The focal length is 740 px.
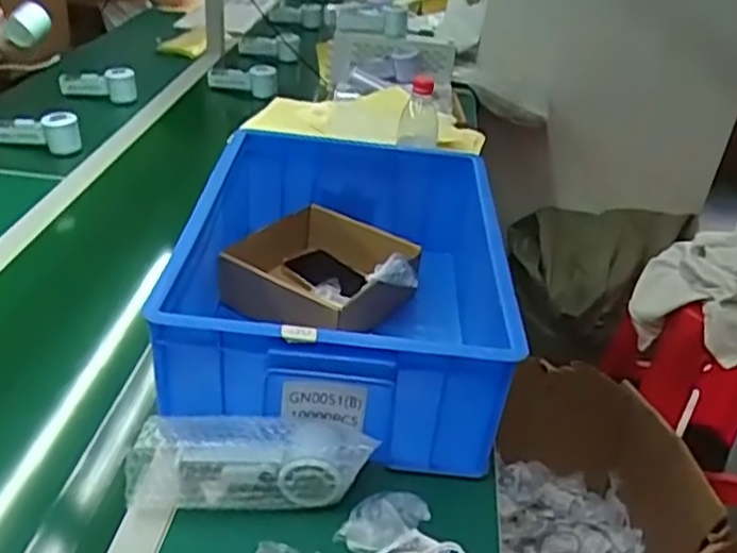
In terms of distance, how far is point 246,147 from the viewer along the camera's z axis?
102.5 centimetres

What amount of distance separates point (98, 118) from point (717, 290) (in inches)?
50.34

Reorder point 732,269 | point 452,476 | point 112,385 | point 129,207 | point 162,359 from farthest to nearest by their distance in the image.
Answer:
1. point 129,207
2. point 732,269
3. point 112,385
4. point 452,476
5. point 162,359

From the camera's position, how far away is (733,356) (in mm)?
1376

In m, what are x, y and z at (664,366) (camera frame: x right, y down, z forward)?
(0.592, 0.180, 1.487)

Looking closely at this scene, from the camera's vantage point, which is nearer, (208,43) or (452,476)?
(452,476)

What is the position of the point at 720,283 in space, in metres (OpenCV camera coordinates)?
(0.650, 0.013, 1.371)

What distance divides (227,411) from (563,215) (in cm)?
149.7

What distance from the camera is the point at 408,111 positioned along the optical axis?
3.796ft

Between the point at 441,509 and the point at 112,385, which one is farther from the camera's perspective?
the point at 112,385

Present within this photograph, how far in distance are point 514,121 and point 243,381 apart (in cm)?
124.9

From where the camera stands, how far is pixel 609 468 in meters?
1.548

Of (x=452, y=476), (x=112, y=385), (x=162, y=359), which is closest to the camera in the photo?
(x=162, y=359)

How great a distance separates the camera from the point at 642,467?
1.445 metres

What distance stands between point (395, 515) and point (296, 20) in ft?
5.952

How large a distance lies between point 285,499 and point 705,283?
40.47 inches

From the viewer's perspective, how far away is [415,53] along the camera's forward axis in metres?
1.564

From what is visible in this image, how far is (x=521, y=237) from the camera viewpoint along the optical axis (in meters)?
1.837

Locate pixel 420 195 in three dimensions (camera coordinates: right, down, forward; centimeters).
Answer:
(7.3, -11.4, 104.5)

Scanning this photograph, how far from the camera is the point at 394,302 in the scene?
919 millimetres

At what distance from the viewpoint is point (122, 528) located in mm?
655

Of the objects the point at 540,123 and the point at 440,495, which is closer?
the point at 440,495

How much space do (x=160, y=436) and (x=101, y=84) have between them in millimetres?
1060
